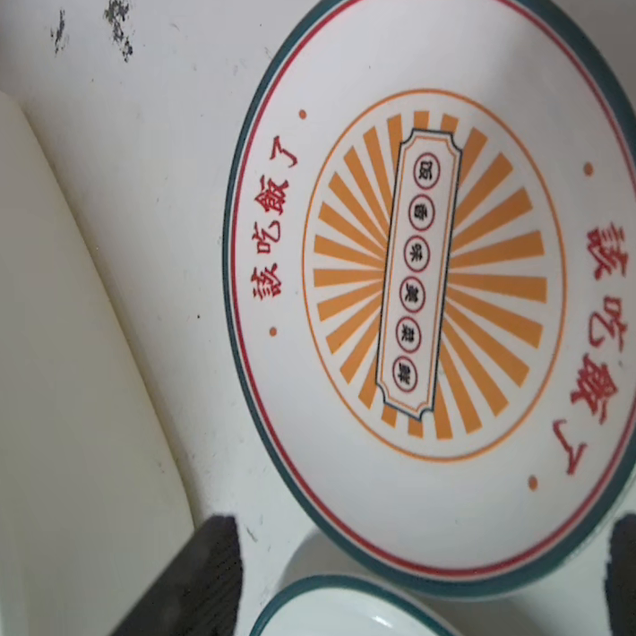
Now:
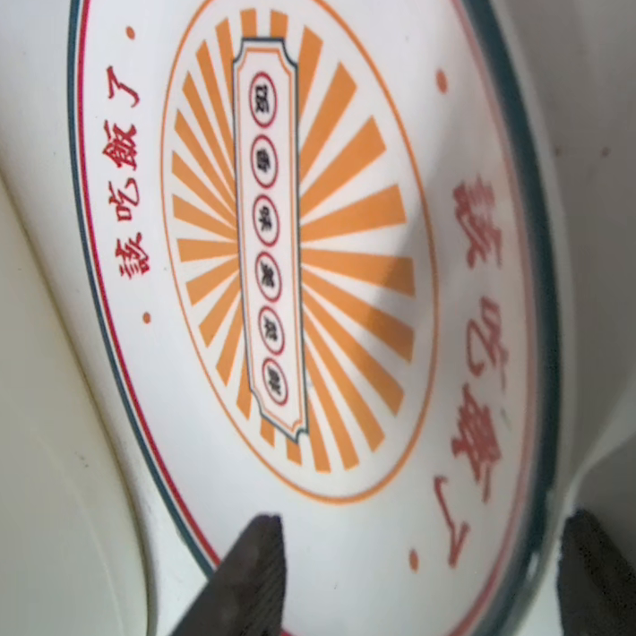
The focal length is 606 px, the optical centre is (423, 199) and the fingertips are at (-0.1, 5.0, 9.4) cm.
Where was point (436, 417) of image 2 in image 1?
[558, 380]
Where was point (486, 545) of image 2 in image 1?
[602, 452]
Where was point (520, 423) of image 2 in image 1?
out of view
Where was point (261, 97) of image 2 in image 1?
[425, 169]
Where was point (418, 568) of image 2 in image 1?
[537, 486]
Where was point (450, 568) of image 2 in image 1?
[568, 477]
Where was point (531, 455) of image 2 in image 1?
out of view
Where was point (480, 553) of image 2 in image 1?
[596, 458]
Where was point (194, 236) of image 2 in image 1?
[335, 267]
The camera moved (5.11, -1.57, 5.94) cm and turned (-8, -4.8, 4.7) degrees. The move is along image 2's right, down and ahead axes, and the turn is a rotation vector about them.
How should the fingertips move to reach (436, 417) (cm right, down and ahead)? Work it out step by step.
Same point in image 1: (558, 380)
Lens distortion: small
With the camera's turn undone = (558, 380) rotated by (8, 4.8, -4.7) degrees = (618, 281)
Shift in x = 618 - 436 = 182 px
Pixels from centre = 618 - 423 = 195 px
Depth = (focal length * move right - pixels from centre * move ahead) / shift = (606 * 5.11 - 195 * 5.94) / 182 = (3096.66 - 1158.3) / 182 = 1938.36 / 182 = 10.7 cm
Right of the camera ~ 0.2 cm
Down from the camera ~ 3.6 cm
From the fingertips = (right, down, depth) - fingertips = (0.2, 3.6, 10.7) - (-0.1, 5.0, 9.4) = (0.3, -1.4, 1.3) cm
Between the fingers? no
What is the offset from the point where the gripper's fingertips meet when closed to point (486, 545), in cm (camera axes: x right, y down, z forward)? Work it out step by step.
Same point in image 1: (602, 452)
Lens distortion: small
With the camera's turn undone = (602, 452) rotated by (8, 4.8, -4.7) degrees = (666, 346)
Shift in y = 346 - 545 = -199 px
Pixels from centre = 346 - 199 = 147 px
Depth = (focal length * move down - pixels from centre * move ahead) / shift = (606 * (-1.57) - 147 * 5.94) / (-199) = (-951.42 - 873.18) / (-199) = -1824.6 / (-199) = 9.2 cm
Right of the camera ~ 1.0 cm
Down from the camera ~ 4.9 cm
From the fingertips = (right, down, depth) - fingertips = (1.0, 4.9, 9.2) - (-0.1, 5.0, 9.4) = (1.1, -0.1, -0.2) cm
Between the fingers? yes
